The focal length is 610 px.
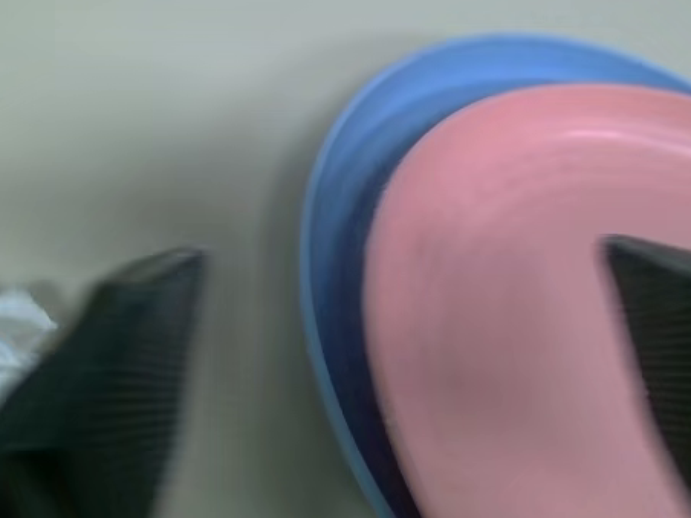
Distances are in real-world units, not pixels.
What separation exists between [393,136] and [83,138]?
8.8cm

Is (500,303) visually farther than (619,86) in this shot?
No

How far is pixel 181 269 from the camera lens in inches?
3.49

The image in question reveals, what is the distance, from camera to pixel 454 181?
0.176m

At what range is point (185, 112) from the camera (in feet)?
0.586

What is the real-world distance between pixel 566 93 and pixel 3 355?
0.184 metres

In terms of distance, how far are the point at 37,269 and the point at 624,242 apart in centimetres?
12.4

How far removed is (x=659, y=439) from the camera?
3.41 inches

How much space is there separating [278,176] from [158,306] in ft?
0.328

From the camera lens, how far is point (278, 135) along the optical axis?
18.3 centimetres

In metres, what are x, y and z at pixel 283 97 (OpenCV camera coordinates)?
(-0.020, -0.052, 0.192)

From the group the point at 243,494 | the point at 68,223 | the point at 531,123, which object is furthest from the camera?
the point at 531,123

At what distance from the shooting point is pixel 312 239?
5.62 inches

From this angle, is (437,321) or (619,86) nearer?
(437,321)

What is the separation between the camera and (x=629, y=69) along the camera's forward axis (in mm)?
228

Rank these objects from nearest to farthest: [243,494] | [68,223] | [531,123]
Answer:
[243,494]
[68,223]
[531,123]

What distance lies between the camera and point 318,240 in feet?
0.484

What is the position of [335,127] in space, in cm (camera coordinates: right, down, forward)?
(-0.2, -3.4, 15.4)

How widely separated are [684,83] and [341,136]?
157 millimetres

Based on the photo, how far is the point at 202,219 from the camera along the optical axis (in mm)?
160

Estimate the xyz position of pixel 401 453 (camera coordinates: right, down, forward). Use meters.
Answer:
(0.010, 0.035, 0.110)

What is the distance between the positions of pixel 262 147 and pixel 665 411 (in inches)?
5.05

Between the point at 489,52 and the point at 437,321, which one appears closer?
the point at 437,321
